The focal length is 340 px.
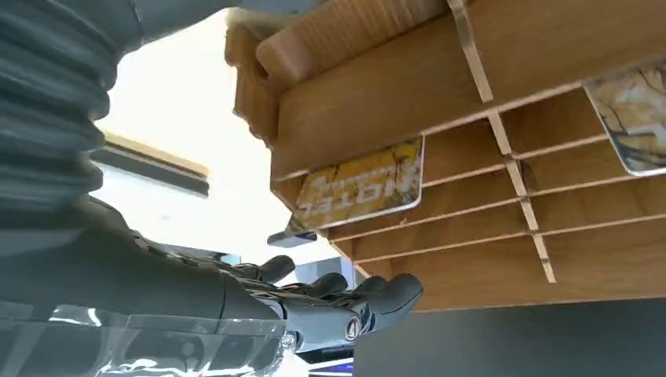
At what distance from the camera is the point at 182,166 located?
320mm

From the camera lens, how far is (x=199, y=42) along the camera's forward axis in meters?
0.185

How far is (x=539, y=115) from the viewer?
13.0cm

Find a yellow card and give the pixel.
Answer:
(364,186)

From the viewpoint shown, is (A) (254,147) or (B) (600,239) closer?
(B) (600,239)

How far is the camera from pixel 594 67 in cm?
10.0

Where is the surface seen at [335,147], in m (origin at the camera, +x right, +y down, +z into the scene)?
(0.001, -0.019, 0.147)

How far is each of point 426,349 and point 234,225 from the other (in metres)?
0.321

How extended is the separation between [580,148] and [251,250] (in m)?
0.592

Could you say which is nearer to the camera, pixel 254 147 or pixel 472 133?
pixel 472 133

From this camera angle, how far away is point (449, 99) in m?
0.124

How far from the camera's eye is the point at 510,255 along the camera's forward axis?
208 millimetres

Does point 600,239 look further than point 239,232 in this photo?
No

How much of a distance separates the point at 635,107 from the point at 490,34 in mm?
53

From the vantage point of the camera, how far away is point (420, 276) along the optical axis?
0.772 ft

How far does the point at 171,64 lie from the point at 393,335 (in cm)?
27.4

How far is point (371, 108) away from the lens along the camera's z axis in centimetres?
14.3

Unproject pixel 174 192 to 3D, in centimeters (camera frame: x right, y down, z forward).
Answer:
(-14.6, 0.2, 31.2)
